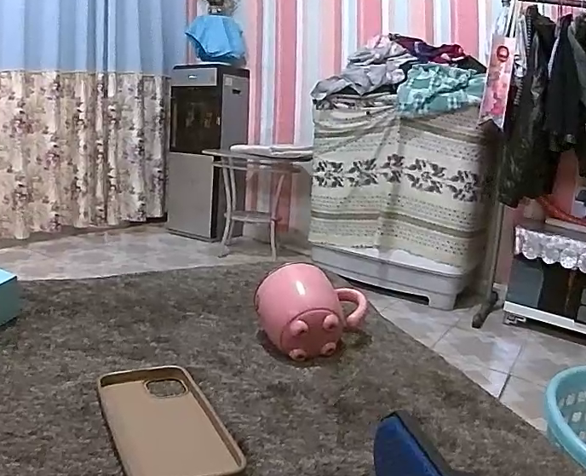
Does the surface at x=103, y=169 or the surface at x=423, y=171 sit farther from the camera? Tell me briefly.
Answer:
The farther one is the surface at x=103, y=169.
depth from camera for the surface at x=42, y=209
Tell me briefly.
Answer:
Approximately 2.62 m.
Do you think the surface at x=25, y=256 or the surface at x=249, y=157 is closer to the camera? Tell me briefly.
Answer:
The surface at x=25, y=256 is closest.
